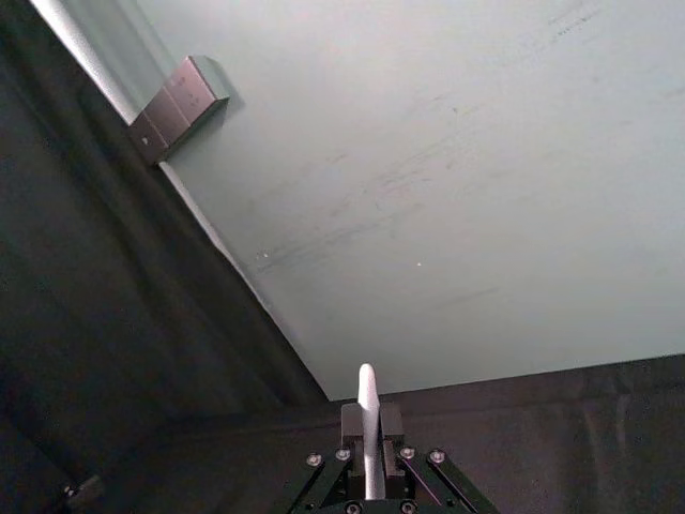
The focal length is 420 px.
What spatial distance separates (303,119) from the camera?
729mm

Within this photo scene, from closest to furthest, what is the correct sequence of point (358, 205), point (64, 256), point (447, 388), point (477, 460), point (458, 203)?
point (477, 460) < point (447, 388) < point (458, 203) < point (358, 205) < point (64, 256)

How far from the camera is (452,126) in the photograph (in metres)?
0.630

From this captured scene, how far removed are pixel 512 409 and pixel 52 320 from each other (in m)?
0.819

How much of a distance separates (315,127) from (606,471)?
0.617 meters

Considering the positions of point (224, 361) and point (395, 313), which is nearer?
point (395, 313)

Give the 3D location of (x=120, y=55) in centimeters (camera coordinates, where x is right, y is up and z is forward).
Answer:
(-44.1, 40.3, 83.0)

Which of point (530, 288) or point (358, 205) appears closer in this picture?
point (530, 288)

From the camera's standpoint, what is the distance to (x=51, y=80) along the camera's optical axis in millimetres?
826

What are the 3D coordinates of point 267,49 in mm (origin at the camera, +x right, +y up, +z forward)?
(-125, 346, 697)

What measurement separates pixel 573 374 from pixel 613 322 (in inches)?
13.99

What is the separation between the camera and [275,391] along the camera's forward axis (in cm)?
100.1

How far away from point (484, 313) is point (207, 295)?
58.9 centimetres

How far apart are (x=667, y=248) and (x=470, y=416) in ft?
1.330

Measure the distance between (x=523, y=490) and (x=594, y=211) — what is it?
1.407ft

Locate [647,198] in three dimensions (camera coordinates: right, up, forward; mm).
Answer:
(412, 80, 564)

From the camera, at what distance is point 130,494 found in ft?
2.193

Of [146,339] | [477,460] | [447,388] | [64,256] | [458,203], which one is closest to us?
[477,460]

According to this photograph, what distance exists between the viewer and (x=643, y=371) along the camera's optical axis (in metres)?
0.347

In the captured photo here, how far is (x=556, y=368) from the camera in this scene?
744mm

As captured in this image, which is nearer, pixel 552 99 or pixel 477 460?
pixel 477 460

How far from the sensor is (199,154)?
869 millimetres

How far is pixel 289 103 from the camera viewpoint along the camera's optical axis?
726 mm
